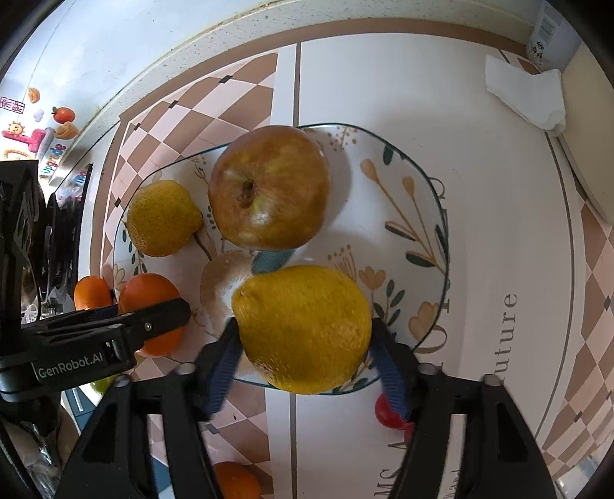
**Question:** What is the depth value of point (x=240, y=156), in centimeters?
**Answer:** 10 centimeters

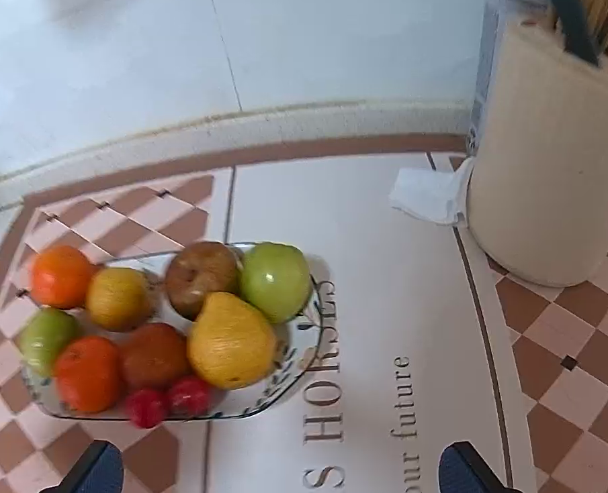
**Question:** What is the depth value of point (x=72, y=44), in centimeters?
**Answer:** 37 centimeters

